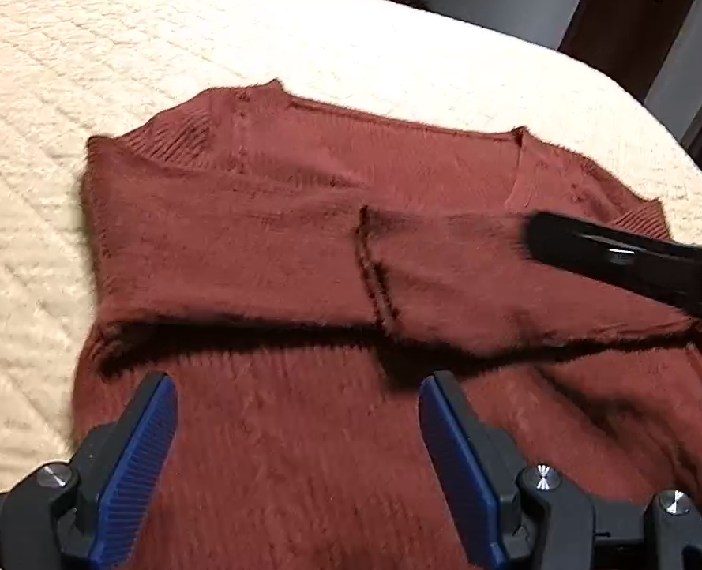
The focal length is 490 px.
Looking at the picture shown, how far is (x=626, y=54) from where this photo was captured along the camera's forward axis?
2.25 m

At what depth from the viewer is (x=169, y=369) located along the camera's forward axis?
15.0 cm

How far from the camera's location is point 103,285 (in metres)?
0.16

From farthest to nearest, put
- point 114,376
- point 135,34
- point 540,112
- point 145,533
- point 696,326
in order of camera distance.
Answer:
1. point 540,112
2. point 135,34
3. point 696,326
4. point 114,376
5. point 145,533

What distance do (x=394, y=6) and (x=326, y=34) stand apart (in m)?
0.16

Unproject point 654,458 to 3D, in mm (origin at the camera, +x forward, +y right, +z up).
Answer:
(182, 142, -82)

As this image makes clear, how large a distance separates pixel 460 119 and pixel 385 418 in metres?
0.24

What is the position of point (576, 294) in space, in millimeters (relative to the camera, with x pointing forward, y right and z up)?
(229, 115, -7)

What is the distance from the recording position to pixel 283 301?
0.18 meters

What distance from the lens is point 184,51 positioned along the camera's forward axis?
0.30m

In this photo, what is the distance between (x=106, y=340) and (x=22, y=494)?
88mm

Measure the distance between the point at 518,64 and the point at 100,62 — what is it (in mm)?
413

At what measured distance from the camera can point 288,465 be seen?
14.2 cm

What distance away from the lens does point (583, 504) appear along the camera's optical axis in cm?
7.2

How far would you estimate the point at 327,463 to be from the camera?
0.15 m

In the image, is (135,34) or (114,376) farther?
(135,34)

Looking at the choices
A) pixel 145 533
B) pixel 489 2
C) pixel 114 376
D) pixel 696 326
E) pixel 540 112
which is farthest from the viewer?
pixel 489 2

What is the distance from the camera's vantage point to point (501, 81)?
410 mm

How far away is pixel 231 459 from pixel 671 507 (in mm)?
118

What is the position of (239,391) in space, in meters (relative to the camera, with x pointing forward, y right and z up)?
(0.152, -0.036, -0.035)

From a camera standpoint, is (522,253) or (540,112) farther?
(540,112)

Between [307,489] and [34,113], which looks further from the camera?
[34,113]

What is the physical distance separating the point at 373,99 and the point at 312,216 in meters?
0.14
